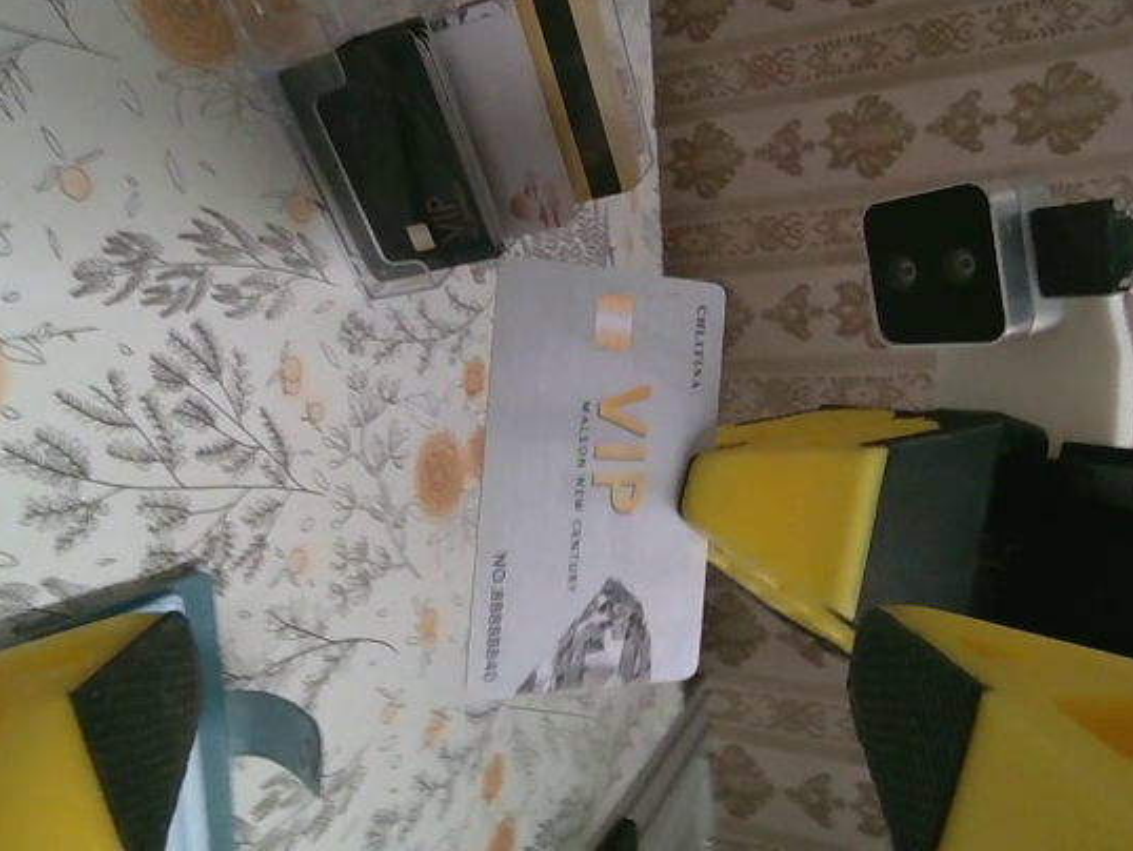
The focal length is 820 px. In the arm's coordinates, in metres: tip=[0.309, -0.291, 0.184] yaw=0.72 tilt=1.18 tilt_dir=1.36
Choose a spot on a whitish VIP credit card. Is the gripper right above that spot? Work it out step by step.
Whitish VIP credit card: at (597, 472)
Where the gripper would land: left of the image
Gap right in the image ≈ 0.070 m
Gap up in the image ≈ 0.019 m
Image right, in the arm's axes = (cos(yaw), sin(yaw)) = (cos(0.72), sin(0.72)) = (0.752, 0.659)
Image up, in the arm's axes = (-sin(yaw), cos(yaw)) = (-0.659, 0.752)
Move = gap right × image right + gap up × image up = 0.070 × (0.752, 0.659) + 0.019 × (-0.659, 0.752) = (0.040, 0.060) m
Target = tip + move = (0.309, -0.291) + (0.040, 0.060) = (0.349, -0.231) m
Length of the move = √(0.040² + 0.060²) = 0.072 m
Lined up (within 0.02 m)? 0.072 ≥ 0.02, so no
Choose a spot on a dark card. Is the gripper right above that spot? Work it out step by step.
Dark card: at (396, 156)
Where the gripper would land: left of the image
Gap right in the image ≈ 0.152 m
Gap up in the image ≈ 0.132 m
Image right, in the arm's axes = (cos(yaw), sin(yaw)) = (cos(0.72), sin(0.72)) = (0.752, 0.659)
Image up, in the arm's axes = (-sin(yaw), cos(yaw)) = (-0.659, 0.752)
Move = gap right × image right + gap up × image up = 0.152 × (0.752, 0.659) + 0.132 × (-0.659, 0.752) = (0.027, 0.199) m
Target = tip + move = (0.309, -0.291) + (0.027, 0.199) = (0.336, -0.092) m
Length of the move = √(0.027² + 0.199²) = 0.201 m
Lined up (within 0.02 m)? 0.201 ≥ 0.02, so no
